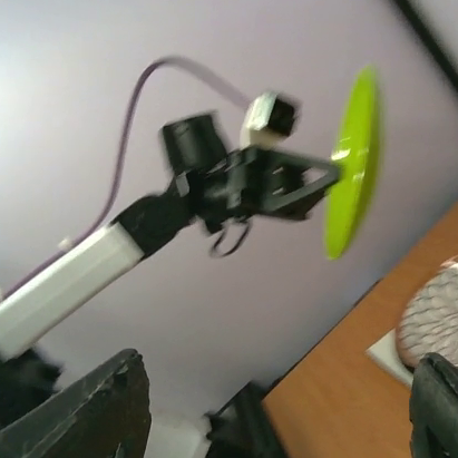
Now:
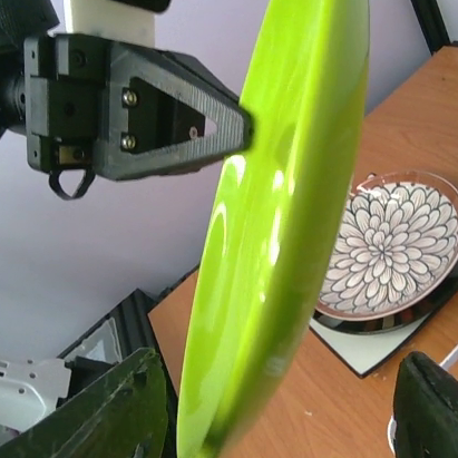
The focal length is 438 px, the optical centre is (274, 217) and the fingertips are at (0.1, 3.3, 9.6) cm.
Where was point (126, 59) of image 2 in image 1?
[275, 156]
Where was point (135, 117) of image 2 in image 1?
[281, 179]
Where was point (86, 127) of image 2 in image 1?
[256, 188]
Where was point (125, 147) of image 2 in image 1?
[275, 195]
